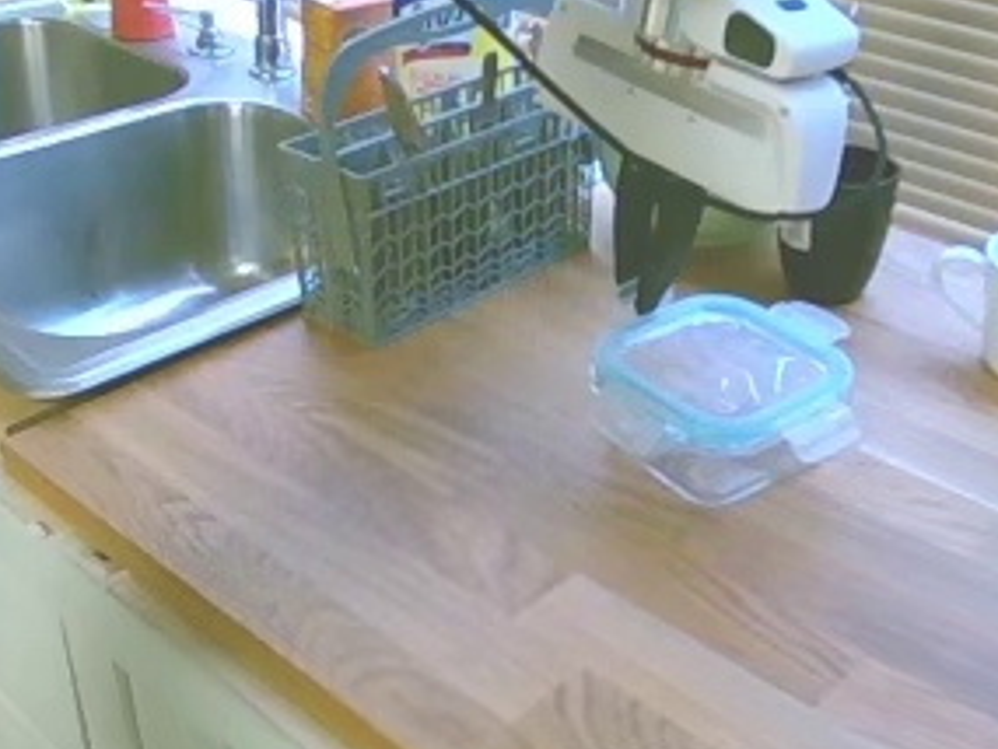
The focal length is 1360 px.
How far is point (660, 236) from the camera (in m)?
0.80
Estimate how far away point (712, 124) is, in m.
0.73
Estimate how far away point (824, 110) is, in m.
0.69
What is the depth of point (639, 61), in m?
0.76
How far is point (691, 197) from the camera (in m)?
0.78
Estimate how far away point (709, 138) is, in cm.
73.8
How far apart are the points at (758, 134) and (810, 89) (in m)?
0.04
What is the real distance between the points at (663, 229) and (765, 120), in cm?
10.5
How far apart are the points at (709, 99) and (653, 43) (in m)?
0.04
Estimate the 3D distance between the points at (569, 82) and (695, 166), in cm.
10.4
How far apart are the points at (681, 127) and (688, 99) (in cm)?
1.7
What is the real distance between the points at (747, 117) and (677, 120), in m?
0.05
